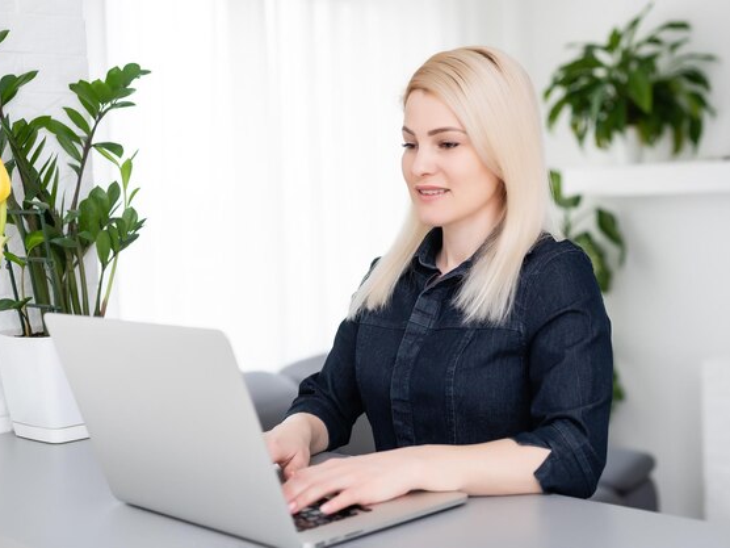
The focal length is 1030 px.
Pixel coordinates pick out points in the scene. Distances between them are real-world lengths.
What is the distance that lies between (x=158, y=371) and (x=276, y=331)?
252 cm

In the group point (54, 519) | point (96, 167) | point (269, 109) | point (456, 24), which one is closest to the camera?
point (54, 519)

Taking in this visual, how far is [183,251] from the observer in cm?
345

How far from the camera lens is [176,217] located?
11.2 feet

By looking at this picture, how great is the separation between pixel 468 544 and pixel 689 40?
3.64 m

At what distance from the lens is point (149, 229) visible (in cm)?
335

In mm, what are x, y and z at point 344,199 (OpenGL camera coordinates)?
(-81, 297, -4075)

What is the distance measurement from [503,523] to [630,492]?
8.54ft

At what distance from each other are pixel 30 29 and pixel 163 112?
123cm

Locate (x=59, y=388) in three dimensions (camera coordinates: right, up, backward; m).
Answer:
(-0.59, -0.22, -2.00)

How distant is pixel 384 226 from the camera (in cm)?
429

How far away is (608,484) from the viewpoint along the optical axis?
3669mm

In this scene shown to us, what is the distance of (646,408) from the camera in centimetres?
467

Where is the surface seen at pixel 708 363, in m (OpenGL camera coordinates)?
(1.39, -0.36, -4.16)

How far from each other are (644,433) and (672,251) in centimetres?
85

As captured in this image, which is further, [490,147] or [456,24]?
[456,24]

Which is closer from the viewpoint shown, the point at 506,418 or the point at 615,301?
the point at 506,418

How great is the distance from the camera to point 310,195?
3.91m

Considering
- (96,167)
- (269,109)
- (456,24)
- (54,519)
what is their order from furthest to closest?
1. (456,24)
2. (269,109)
3. (96,167)
4. (54,519)

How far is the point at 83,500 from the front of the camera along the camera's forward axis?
1.56 m

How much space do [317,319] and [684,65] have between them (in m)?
1.94

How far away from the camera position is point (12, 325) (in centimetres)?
212
